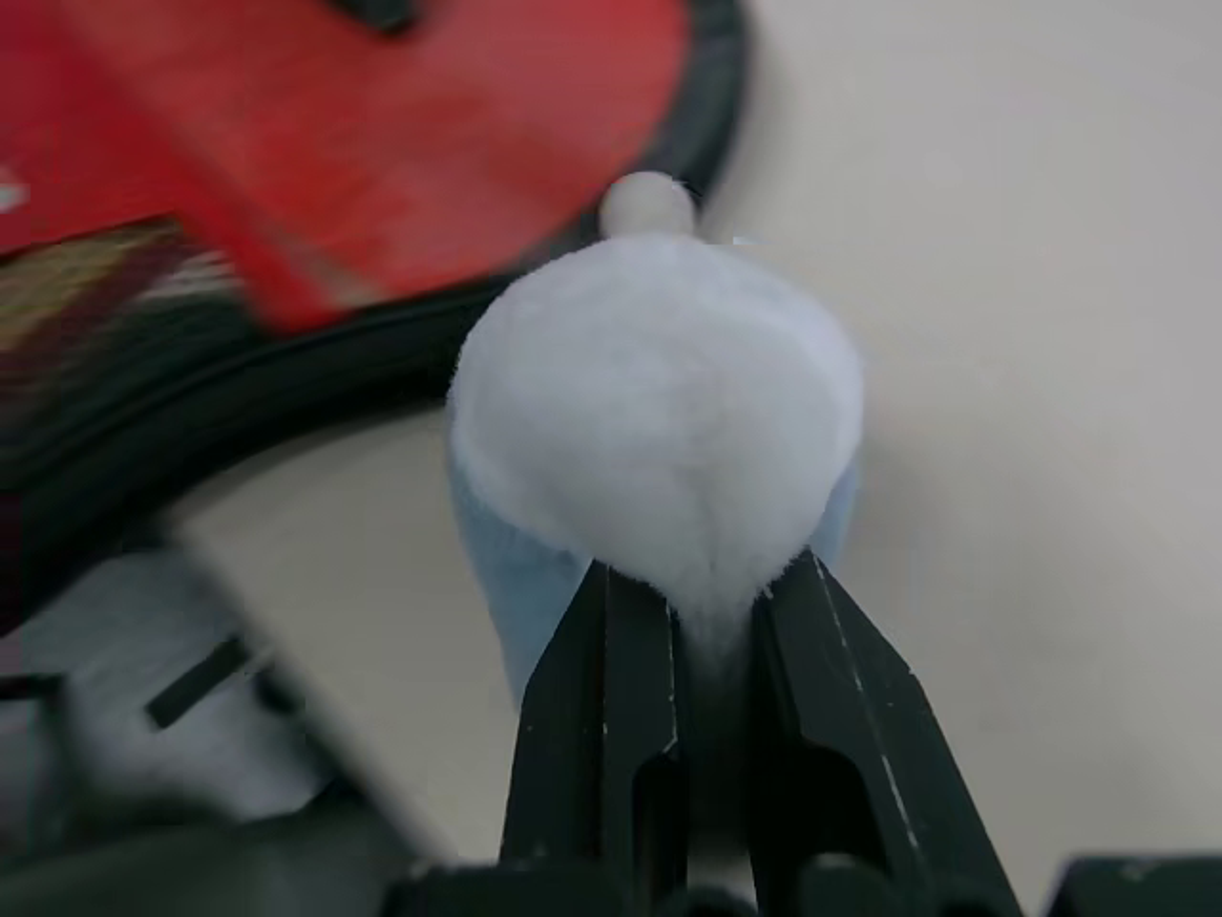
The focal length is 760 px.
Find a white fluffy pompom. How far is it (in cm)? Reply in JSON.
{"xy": [659, 402], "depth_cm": 7.0}
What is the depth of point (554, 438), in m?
0.074
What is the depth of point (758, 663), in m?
0.067
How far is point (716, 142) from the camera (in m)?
0.188
